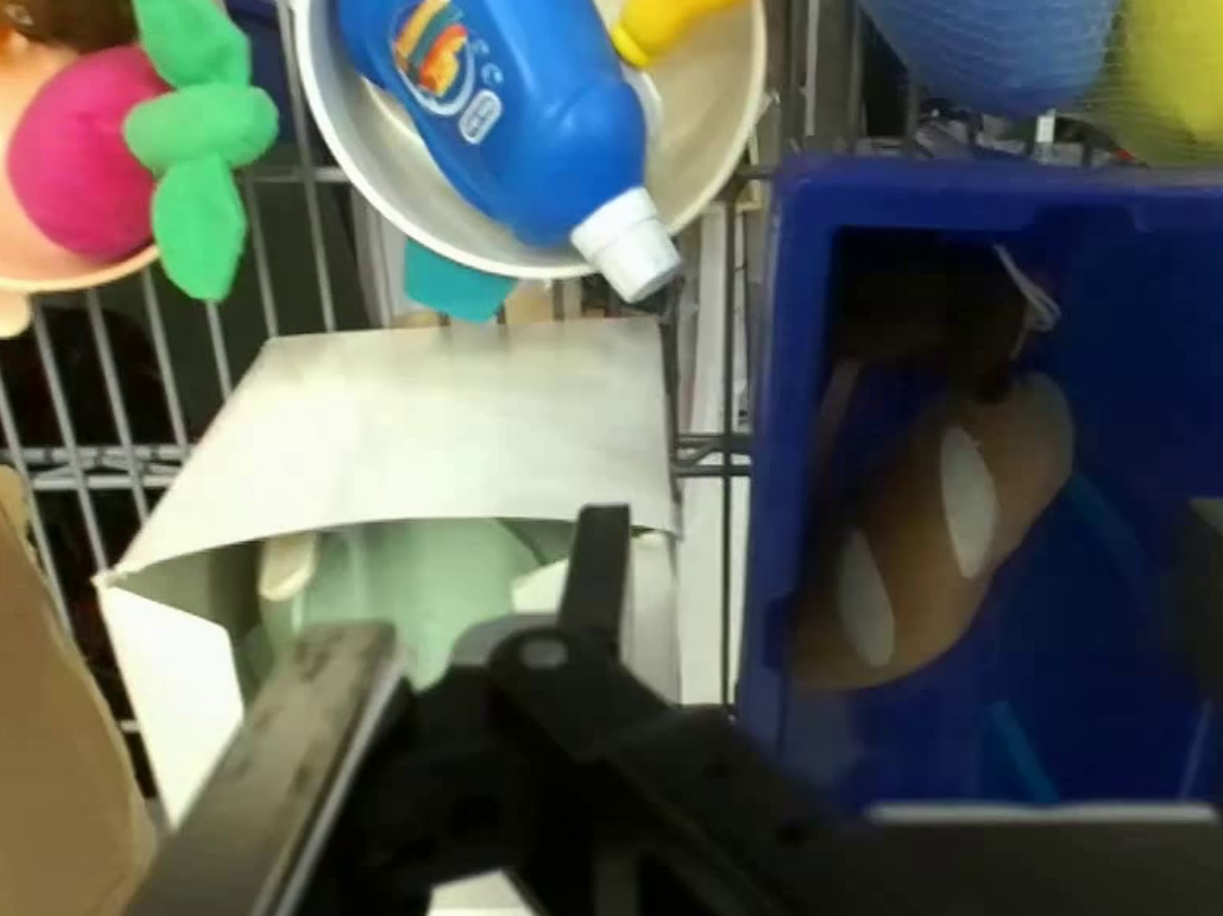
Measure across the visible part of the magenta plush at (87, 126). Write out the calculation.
Real span ~ 5.5 cm
Edge pixels: (72, 253), (96, 53)
Apparent span = sqrt((96 - 72)**2 + (253 - 53)**2) = 201 px
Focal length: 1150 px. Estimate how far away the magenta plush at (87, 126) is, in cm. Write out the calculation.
Distance from the camera = focal length * real span / apparent span = 1150 * 5.5 / 201 = 31.5 cm
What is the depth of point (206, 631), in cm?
27.4
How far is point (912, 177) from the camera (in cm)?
25.3
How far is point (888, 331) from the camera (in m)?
0.366
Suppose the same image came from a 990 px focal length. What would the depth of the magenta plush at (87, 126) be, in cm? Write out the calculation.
Distance from the camera = focal length * real span / apparent span = 990 * 5.5 / 201 = 27.1 cm
